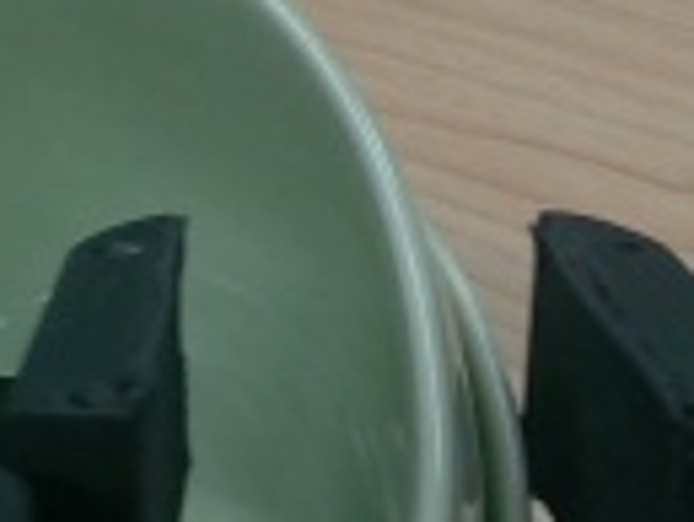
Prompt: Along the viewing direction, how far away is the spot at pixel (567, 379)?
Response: It's 9.4 cm away.

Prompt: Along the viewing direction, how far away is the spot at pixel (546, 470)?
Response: It's 10.1 cm away.

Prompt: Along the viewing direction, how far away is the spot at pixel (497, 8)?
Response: It's 28.6 cm away.

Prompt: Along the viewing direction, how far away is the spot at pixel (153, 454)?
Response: It's 7.6 cm away.

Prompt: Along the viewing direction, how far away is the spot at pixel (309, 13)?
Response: It's 29.2 cm away.

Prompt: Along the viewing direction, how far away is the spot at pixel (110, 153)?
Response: It's 14.2 cm away.

